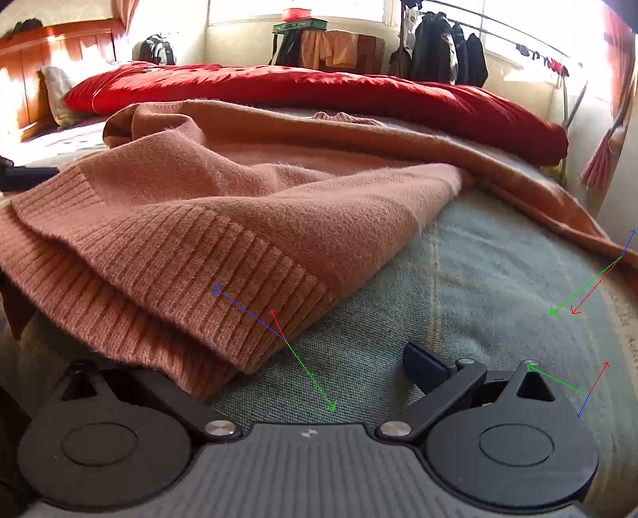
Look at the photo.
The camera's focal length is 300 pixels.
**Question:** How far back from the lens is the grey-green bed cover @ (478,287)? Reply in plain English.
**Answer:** Relative to the camera, the grey-green bed cover @ (478,287) sits at a depth of 0.186 metres.

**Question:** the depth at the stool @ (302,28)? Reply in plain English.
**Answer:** The range from the camera to the stool @ (302,28) is 1.369 metres.

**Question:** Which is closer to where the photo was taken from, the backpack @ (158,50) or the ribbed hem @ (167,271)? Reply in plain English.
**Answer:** In the comparison between the backpack @ (158,50) and the ribbed hem @ (167,271), the closer to the camera is the ribbed hem.

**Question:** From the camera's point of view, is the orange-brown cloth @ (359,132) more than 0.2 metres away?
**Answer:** Yep

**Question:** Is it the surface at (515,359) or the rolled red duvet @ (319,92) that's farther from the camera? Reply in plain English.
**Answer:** Seen from the camera, of the surface at (515,359) and the rolled red duvet @ (319,92) the further one is the rolled red duvet @ (319,92).

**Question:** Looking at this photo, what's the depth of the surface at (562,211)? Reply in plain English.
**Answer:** The depth of the surface at (562,211) is 0.289 metres.

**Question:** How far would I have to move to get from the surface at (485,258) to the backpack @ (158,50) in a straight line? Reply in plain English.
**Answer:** distance from the surface at (485,258) to the backpack @ (158,50) is roughly 2.147 metres

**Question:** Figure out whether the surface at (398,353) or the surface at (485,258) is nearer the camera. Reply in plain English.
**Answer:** Looking at the surface at (485,258) and the surface at (398,353), the camera sits closer to the surface at (398,353).

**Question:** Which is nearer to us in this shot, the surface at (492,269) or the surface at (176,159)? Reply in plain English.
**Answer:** Of the surface at (492,269) and the surface at (176,159), the lower depth value goes to the surface at (176,159).

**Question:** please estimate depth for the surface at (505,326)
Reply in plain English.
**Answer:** From the viewpoint of this photo, the surface at (505,326) is 0.159 metres away.

